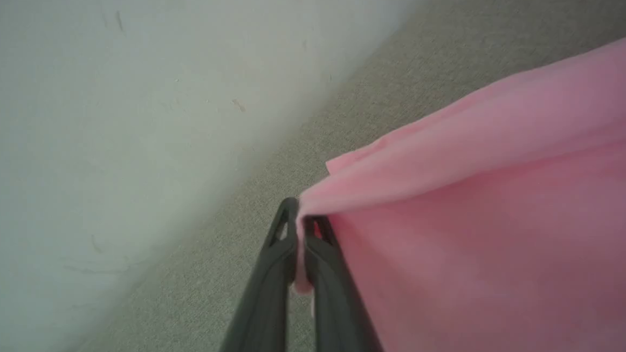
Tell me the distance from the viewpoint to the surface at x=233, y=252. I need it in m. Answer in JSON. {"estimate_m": 0.205}
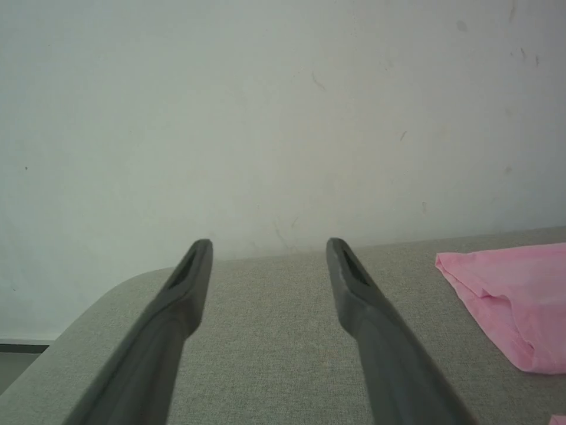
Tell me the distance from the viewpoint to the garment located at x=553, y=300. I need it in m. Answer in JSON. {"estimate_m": 0.237}
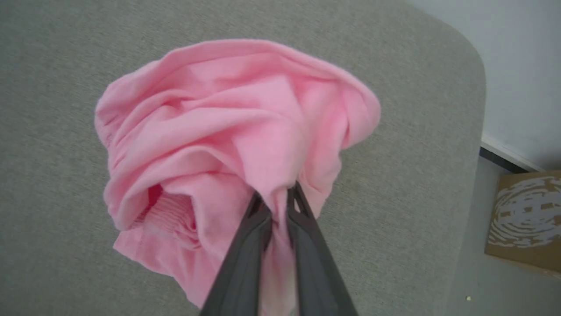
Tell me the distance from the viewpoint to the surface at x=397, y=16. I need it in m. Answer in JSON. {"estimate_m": 0.255}
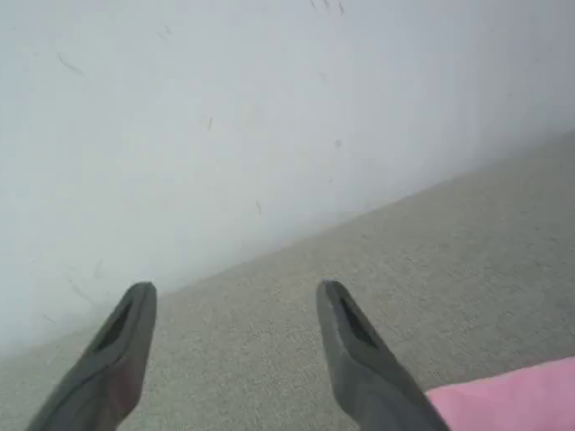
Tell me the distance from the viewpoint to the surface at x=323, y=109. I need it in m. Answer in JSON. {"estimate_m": 0.522}
